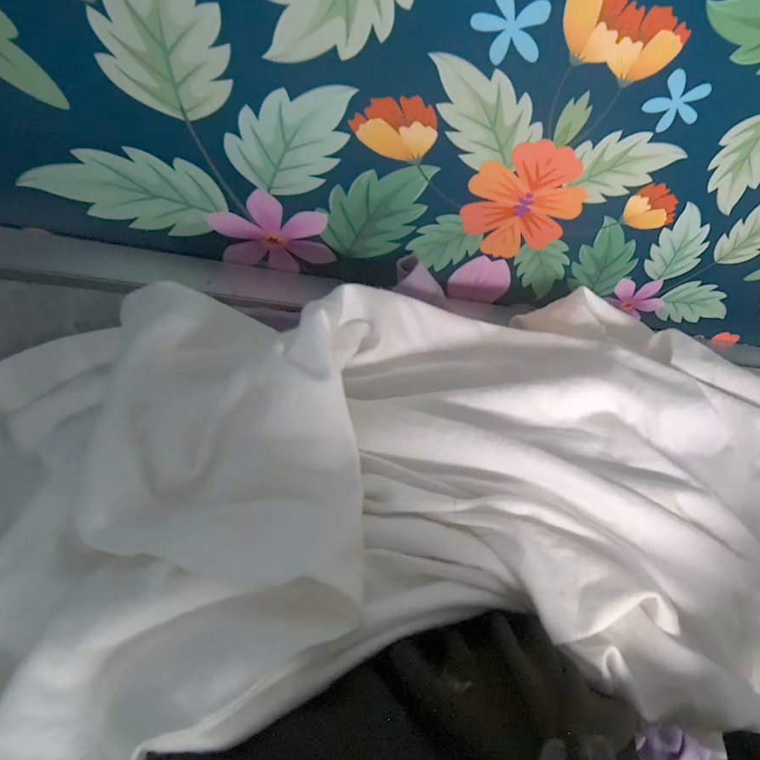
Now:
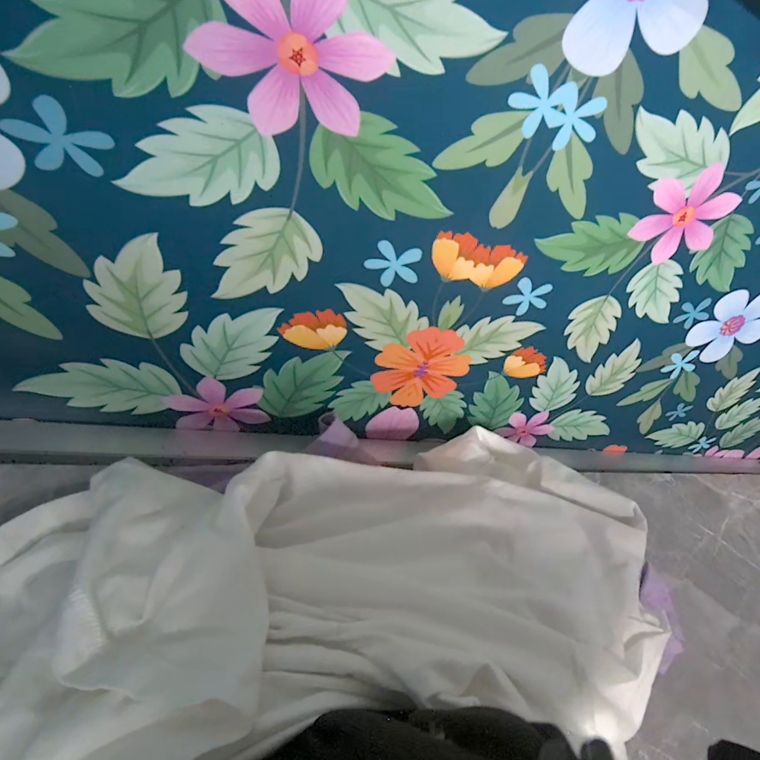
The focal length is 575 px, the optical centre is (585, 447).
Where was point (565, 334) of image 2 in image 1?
[710, 169]
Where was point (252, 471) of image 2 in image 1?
[329, 301]
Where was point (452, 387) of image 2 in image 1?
[557, 235]
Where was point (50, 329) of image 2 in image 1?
[50, 90]
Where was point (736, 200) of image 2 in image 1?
out of view
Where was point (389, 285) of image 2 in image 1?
[499, 63]
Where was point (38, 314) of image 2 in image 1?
[30, 61]
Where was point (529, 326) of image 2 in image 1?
[668, 150]
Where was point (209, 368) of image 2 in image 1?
[262, 176]
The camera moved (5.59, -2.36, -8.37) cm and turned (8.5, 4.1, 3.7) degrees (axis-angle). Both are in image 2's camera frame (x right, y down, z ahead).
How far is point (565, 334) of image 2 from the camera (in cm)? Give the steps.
Match in image 1: (710, 169)
Lens distortion: small, but non-square pixels can throw off triangulation
Depth ~ 44.9 cm
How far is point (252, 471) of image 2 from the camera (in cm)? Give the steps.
Match in image 1: (329, 301)
Lens distortion: small, but non-square pixels can throw off triangulation
Depth ~ 32.2 cm
